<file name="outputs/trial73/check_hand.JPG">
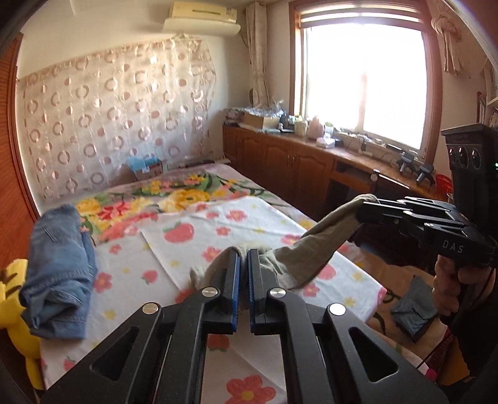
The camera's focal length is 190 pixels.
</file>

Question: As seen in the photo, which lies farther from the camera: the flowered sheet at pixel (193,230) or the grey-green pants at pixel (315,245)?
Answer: The flowered sheet

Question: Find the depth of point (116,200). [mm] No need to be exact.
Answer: Approximately 1094 millimetres

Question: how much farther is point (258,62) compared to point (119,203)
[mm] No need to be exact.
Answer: Approximately 645 millimetres

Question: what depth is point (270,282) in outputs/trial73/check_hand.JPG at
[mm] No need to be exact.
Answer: Approximately 85 millimetres

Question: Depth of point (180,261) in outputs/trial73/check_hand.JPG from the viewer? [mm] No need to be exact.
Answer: Approximately 380 millimetres

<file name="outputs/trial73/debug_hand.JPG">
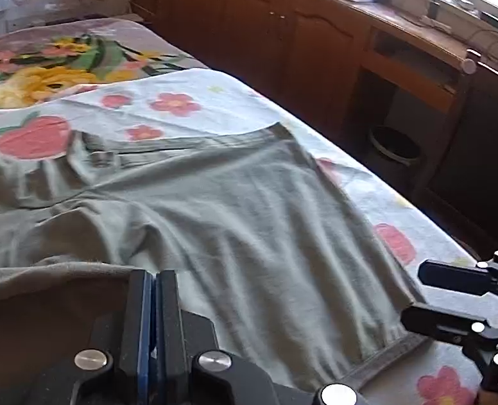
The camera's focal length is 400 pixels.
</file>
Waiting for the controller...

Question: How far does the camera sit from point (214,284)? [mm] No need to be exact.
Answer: Approximately 256 millimetres

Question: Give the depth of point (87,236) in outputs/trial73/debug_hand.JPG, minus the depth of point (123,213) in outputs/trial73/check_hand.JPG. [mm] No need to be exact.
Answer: -742 millimetres

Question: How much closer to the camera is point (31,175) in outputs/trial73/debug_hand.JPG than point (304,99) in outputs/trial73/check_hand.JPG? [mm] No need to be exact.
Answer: 1464 millimetres

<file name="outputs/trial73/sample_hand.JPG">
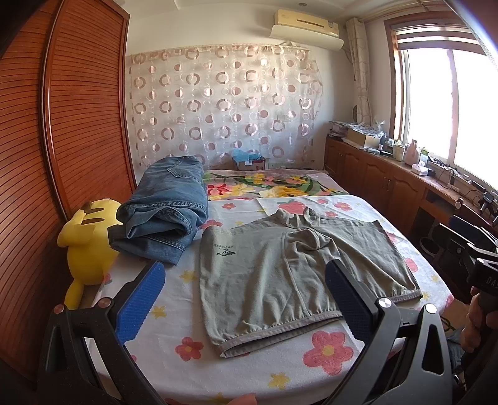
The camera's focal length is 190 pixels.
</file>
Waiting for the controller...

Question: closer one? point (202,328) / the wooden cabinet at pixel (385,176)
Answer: Point (202,328)

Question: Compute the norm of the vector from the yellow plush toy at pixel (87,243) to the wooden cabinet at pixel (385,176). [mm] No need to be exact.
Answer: Approximately 1913 millimetres

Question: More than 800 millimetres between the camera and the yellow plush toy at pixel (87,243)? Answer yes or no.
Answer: No

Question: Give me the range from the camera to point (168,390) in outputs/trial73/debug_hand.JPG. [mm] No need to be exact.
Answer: Approximately 74 millimetres

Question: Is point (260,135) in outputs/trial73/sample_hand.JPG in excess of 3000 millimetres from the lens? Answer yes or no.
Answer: No

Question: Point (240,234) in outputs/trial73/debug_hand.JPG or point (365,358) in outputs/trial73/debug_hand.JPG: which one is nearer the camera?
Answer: Point (365,358) in outputs/trial73/debug_hand.JPG

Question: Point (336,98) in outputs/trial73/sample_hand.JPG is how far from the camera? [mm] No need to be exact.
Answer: Approximately 1910 millimetres

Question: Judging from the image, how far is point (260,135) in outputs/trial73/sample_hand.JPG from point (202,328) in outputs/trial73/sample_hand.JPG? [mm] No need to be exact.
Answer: Approximately 2141 millimetres

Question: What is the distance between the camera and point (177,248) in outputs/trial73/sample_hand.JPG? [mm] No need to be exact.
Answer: Approximately 328 millimetres

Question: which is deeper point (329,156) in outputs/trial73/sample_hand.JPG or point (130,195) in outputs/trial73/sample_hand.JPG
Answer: Point (329,156) in outputs/trial73/sample_hand.JPG

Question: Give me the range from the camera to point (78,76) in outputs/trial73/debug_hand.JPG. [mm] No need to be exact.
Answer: Approximately 1004 millimetres

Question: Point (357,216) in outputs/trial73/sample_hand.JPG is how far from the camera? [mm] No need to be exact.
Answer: Approximately 459 millimetres

